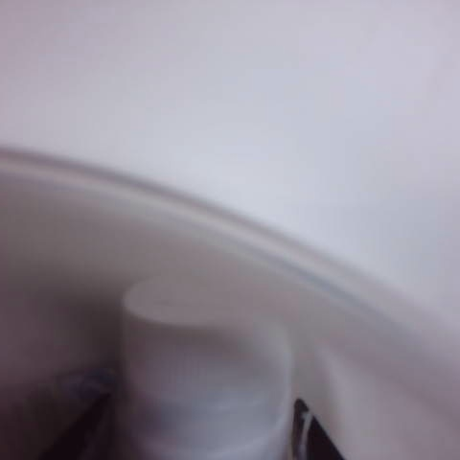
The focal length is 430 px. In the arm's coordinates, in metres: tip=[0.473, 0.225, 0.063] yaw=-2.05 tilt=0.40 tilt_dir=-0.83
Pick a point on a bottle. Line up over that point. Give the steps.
Bottle: at (205, 354)
Spot straight below the gripper: (201, 380)
Offset right in the picture ≈ 0.000 m
Offset up in the picture ≈ 0.006 m
Picture right, in the arm's axes = (cos(yaw), sin(yaw)) = (cos(-2.05), sin(-2.05)) = (-0.461, -0.887)
Picture up, in the arm's axes = (-sin(yaw), cos(yaw)) = (0.887, -0.461)
Move = offset right × picture right + offset up × picture up = 0.000 × (-0.461, -0.887) + 0.006 × (0.887, -0.461) = (0.005, -0.003) m
Target = tip + move = (0.473, 0.225) + (0.005, -0.003) = (0.478, 0.222) m
Distance to move = √(0.005² + (-0.003)²) = 0.006 m
Lined up before moving (within 0.02 m)? 0.006 < 0.02, so yes
